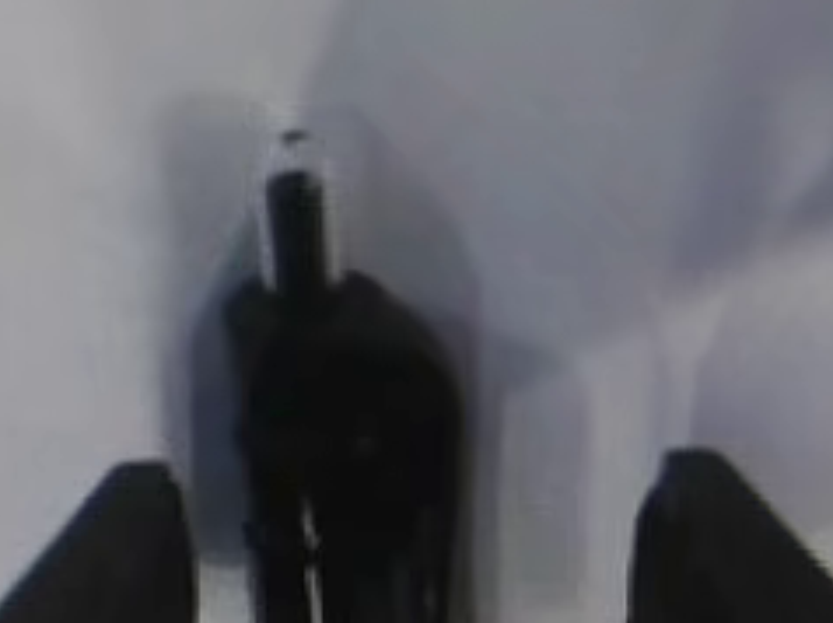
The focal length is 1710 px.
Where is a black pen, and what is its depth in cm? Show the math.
Pixel: (351, 407)
Edge pixels: (253, 602), (448, 585)
Size in pixels = sqrt((448 - 253)**2 + (602 - 585)**2) = 196 px
Physical size ~ 1.4 cm
Depth = focal length * physical size / size in pixels = 1710 * 1.4 / 196 = 12.2 cm
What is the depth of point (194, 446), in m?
0.127
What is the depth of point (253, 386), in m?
0.116
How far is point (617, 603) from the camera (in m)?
0.131
